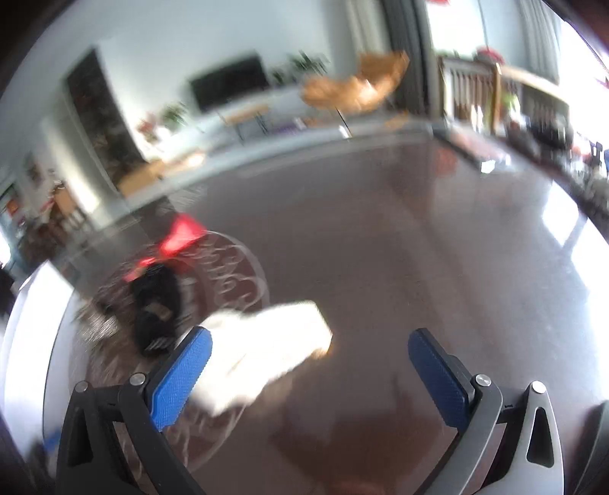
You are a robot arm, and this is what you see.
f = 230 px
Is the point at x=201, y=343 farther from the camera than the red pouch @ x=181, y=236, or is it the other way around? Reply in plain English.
For the point at x=201, y=343 versus the red pouch @ x=181, y=236, the deeper object is the red pouch @ x=181, y=236.
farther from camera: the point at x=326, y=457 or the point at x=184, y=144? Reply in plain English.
Ranking the point at x=326, y=457 and the point at x=184, y=144 by depth, the farther comes out as the point at x=184, y=144.
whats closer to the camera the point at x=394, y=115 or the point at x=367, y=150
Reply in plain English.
Of the two, the point at x=394, y=115 and the point at x=367, y=150, the one nearest the camera is the point at x=367, y=150.
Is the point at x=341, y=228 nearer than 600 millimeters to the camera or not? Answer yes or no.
Yes.
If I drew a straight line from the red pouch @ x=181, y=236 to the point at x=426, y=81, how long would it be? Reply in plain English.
distance from the red pouch @ x=181, y=236 to the point at x=426, y=81 is roughly 2443 millimeters
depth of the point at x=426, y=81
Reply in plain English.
In this image, the depth of the point at x=426, y=81 is roughly 1514 millimeters.
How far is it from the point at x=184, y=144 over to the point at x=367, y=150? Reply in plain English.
The real-world distance between the point at x=184, y=144 and the point at x=367, y=150 is approximately 2831 millimeters.
